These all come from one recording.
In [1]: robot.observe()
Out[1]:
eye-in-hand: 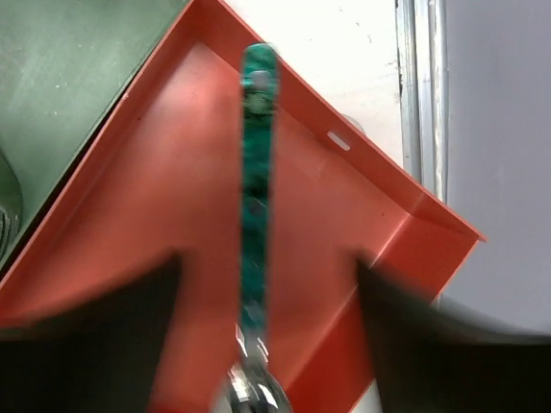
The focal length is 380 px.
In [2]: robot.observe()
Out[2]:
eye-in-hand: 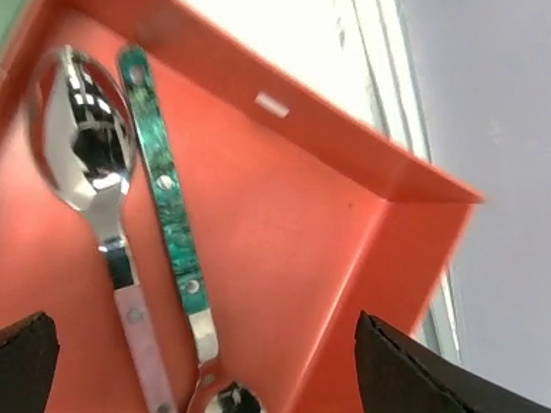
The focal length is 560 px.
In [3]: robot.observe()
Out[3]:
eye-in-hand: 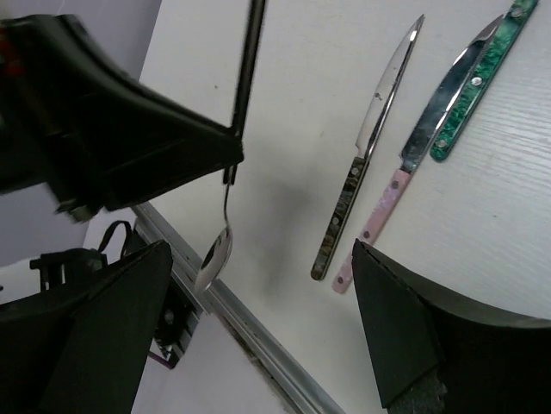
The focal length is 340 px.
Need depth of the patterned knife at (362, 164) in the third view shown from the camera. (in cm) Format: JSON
{"result_cm": 28.5}
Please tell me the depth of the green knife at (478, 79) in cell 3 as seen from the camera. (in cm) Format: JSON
{"result_cm": 22.9}
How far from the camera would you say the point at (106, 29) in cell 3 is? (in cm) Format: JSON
{"result_cm": 58.9}
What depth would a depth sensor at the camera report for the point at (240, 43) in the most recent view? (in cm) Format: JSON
{"result_cm": 42.2}
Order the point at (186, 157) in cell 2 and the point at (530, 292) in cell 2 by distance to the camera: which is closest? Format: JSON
{"result": "point at (186, 157) in cell 2"}
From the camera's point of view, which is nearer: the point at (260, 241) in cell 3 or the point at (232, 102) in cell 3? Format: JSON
{"result": "point at (260, 241) in cell 3"}
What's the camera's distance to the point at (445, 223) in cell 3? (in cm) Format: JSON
{"result_cm": 24.1}
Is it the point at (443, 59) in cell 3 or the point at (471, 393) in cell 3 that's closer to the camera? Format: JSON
{"result": "point at (471, 393) in cell 3"}
